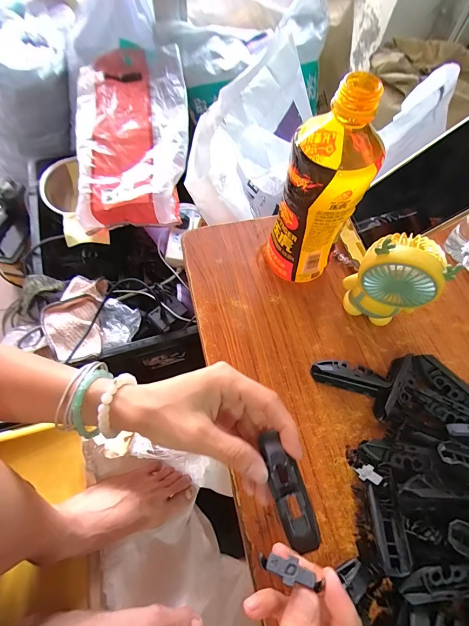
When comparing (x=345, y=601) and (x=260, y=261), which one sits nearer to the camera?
(x=345, y=601)

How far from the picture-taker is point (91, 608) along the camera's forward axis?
1.247 feet

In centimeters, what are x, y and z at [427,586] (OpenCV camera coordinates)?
(13.8, 19.6, 23.3)

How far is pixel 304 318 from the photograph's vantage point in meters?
0.347

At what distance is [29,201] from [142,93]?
1.272ft

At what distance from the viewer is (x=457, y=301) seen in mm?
366

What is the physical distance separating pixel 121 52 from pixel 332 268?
2.499 ft

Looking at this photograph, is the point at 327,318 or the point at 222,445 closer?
the point at 222,445

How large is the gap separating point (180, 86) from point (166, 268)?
0.439m

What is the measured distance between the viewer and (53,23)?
0.877 metres

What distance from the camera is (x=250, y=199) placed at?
0.615 m

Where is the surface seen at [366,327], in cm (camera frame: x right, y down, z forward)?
(14.0, 1.6, 34.5)

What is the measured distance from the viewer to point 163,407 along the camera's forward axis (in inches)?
8.68

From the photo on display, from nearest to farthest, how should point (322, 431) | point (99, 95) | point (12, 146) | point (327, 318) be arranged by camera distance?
point (322, 431) → point (327, 318) → point (99, 95) → point (12, 146)

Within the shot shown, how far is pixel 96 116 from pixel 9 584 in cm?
84.9

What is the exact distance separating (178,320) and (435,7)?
1.410 m

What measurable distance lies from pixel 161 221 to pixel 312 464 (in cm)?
54.8

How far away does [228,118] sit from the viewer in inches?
24.42

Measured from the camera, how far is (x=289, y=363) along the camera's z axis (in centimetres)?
32.4

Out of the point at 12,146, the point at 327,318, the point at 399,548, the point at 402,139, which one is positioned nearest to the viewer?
the point at 399,548

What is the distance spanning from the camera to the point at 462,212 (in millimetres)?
293

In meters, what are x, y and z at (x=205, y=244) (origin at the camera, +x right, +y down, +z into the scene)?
(-0.035, -0.081, 0.382)

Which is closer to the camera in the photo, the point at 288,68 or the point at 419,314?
the point at 419,314
